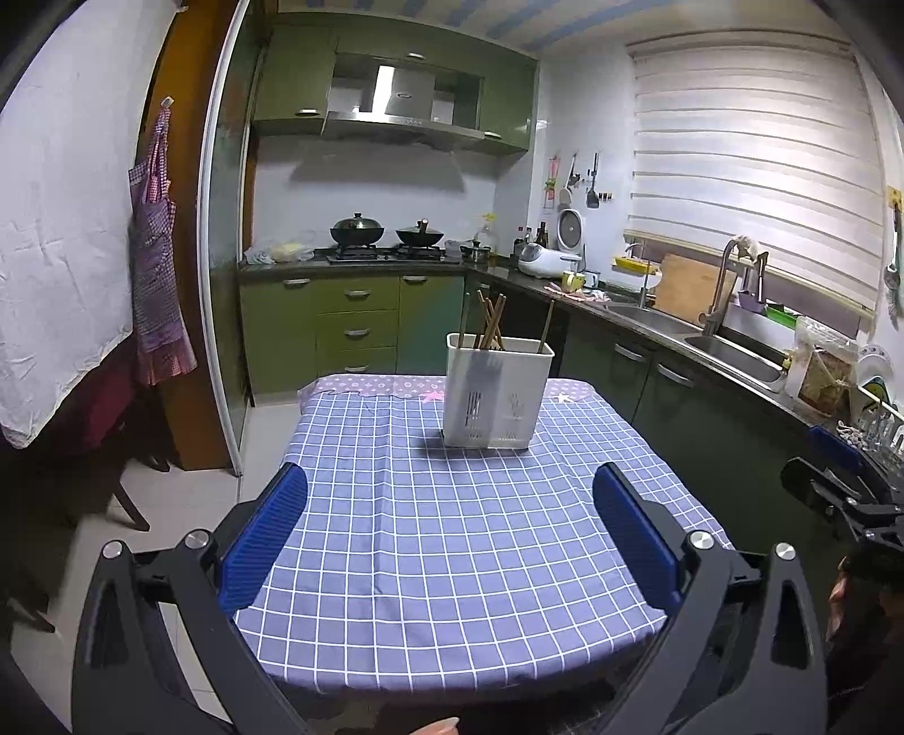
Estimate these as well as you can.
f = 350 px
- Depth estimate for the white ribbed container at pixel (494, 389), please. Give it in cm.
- 47.1 cm from the camera.
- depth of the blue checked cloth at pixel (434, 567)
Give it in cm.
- The blue checked cloth at pixel (434, 567) sits about 31.4 cm away.
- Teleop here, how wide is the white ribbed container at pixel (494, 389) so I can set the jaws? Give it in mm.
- roughly 137 mm
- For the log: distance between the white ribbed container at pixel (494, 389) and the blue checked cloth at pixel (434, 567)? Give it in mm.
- I get 248 mm.
